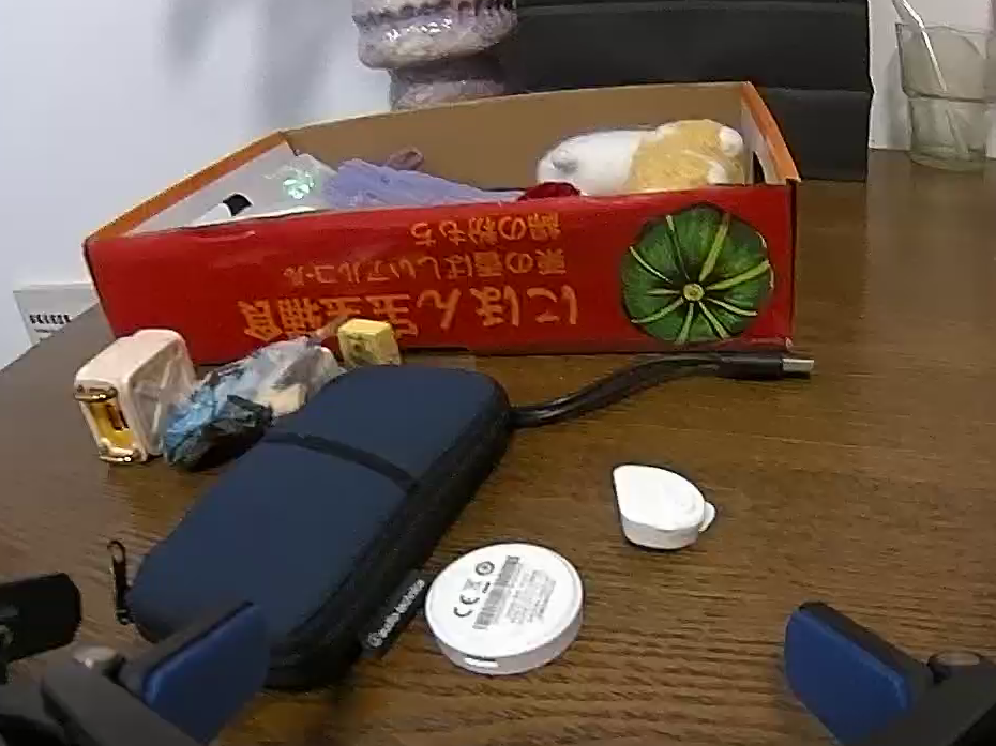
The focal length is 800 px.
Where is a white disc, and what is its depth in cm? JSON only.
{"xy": [507, 608], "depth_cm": 19.7}
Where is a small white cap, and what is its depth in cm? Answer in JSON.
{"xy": [660, 504], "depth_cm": 21.8}
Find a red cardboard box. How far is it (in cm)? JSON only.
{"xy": [442, 280], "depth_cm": 31.1}
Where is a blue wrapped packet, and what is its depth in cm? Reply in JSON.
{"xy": [249, 397], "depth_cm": 27.0}
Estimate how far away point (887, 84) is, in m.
0.547
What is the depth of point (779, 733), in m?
0.164
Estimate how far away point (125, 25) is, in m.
0.778
